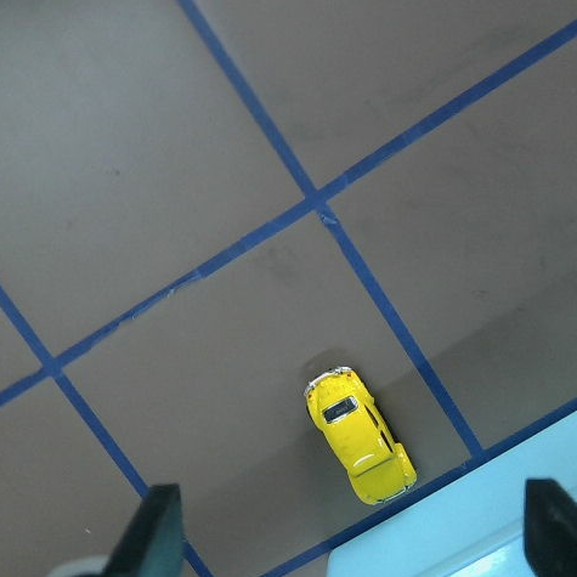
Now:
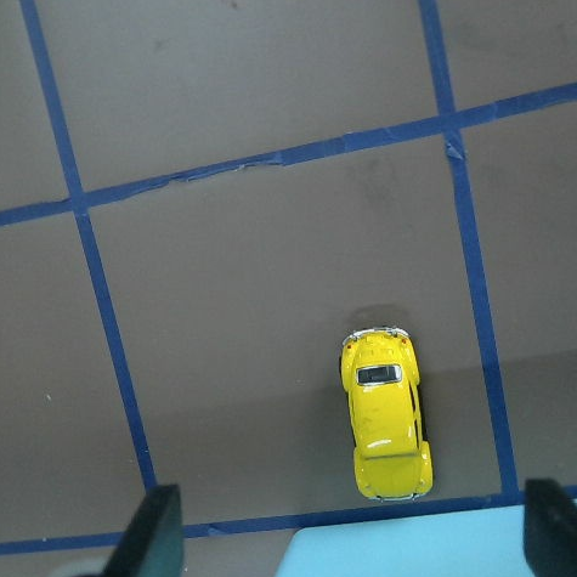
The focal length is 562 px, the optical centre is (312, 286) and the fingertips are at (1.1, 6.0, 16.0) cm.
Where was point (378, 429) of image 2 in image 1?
[355, 451]
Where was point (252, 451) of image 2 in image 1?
[268, 506]
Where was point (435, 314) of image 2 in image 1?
[364, 343]
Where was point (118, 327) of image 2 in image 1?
[123, 452]
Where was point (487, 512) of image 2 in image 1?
[467, 476]
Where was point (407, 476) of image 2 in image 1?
[394, 476]
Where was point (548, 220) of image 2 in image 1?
[417, 242]
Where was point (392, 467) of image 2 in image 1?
[379, 473]
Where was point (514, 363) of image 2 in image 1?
[439, 356]
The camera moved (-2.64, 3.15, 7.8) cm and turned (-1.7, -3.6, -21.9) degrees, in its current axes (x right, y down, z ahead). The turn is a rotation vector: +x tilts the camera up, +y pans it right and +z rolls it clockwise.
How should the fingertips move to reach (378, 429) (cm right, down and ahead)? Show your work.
Match in image 1: (355, 451)
Lens distortion: small
Corrected for the turn = (355, 451) rotated by (1.7, 3.6, 21.9) degrees = (328, 445)
Shift in x = 328 - 378 = -50 px
Pixels from centre = 328 - 312 = 16 px
Depth = (focal length * move right - pixels from centre * move ahead) / shift = (562 * (-2.64) - 16 * 7.8) / (-50) = (-1483.68 - 124.8) / (-50) = -1608.48 / (-50) = 32.2 cm
Right of the camera = (x - centre x) * depth / focal length = (378 - 312) * 32.2 / 562 = 3.8 cm
Down from the camera = (y - centre y) * depth / focal length = (429 - 286) * 32.2 / 562 = 8.2 cm
From the fingertips = (right, down, depth) - fingertips = (3.8, 8.2, 32.2) - (1.1, 6.0, 16.0) = (2.7, 2.2, 16.2) cm
Between the fingers? no
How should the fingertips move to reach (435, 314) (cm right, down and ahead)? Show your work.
Match in image 1: (364, 343)
Lens distortion: small
Corrected for the turn = (364, 343) rotated by (1.7, 3.6, 21.9) degrees = (377, 349)
Shift in x = 377 - 435 = -58 px
Pixels from centre = 377 - 312 = 65 px
Depth = (focal length * move right - pixels from centre * move ahead) / shift = (562 * (-2.64) - 65 * 7.8) / (-58) = (-1483.68 - 507) / (-58) = -1990.68 / (-58) = 34.3 cm
Right of the camera = (x - centre x) * depth / focal length = (435 - 312) * 34.3 / 562 = 7.5 cm
Down from the camera = (y - centre y) * depth / focal length = (314 - 286) * 34.3 / 562 = 1.7 cm
From the fingertips = (right, down, depth) - fingertips = (7.5, 1.7, 34.3) - (1.1, 6.0, 16.0) = (6.4, -4.3, 18.3) cm
Between the fingers? no
